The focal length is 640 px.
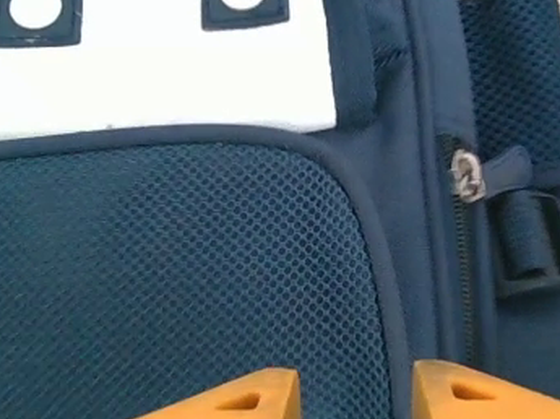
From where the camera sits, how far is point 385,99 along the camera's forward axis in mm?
177

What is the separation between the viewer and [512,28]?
0.189 m

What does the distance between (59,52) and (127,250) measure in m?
0.063

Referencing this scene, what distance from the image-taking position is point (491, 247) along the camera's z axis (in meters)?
0.175

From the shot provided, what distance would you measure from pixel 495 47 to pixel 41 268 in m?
0.145

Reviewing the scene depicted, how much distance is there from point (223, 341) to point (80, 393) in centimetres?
3.5

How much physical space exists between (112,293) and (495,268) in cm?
10.2

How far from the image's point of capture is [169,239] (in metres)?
0.161

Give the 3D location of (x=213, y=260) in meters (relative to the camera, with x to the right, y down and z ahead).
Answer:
(-0.016, 0.012, 0.159)

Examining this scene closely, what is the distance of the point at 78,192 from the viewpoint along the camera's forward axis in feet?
0.542

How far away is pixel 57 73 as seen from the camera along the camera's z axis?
0.592 feet

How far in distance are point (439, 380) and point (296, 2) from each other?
125 millimetres

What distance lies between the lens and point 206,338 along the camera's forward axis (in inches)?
6.15

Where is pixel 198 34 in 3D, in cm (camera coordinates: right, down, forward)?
(-2.3, -4.9, 17.9)

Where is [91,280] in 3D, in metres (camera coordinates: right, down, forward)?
(-0.045, 0.017, 0.161)

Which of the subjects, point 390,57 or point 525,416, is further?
point 390,57

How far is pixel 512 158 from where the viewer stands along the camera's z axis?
0.180m

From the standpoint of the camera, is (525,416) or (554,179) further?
(554,179)

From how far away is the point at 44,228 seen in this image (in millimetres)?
164

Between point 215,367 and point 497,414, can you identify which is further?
point 215,367

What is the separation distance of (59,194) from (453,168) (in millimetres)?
105
